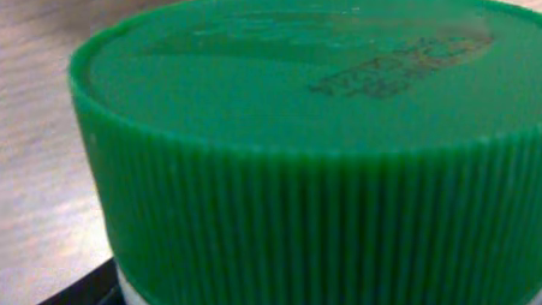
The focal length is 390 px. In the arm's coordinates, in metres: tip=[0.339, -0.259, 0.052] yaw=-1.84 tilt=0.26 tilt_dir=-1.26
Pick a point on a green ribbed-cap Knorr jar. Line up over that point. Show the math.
Green ribbed-cap Knorr jar: pixel (377, 207)
Where the gripper would land: (288, 140)
Offset right in the picture ≈ 0.001 m
Offset up in the picture ≈ 0.031 m (measured parallel to the ground, though from here the point appears below the landing spot)
Picture right, in the arm's axes = (cos(yaw), sin(yaw)) = (cos(-1.84), sin(-1.84)) = (-0.266, -0.964)
Picture up, in the arm's axes = (-sin(yaw), cos(yaw)) = (0.964, -0.266)
Move = offset right · picture right + offset up · picture up = 0.001 · (-0.266, -0.964) + 0.031 · (0.964, -0.266) = (0.030, -0.009) m
Goal = tip + move = (0.339, -0.259) + (0.030, -0.009) = (0.369, -0.268) m
Length of the move = √(0.030² + (-0.009)²) = 0.031 m
Already lined up (within 0.02 m)? 0.031 ≥ 0.02, so no
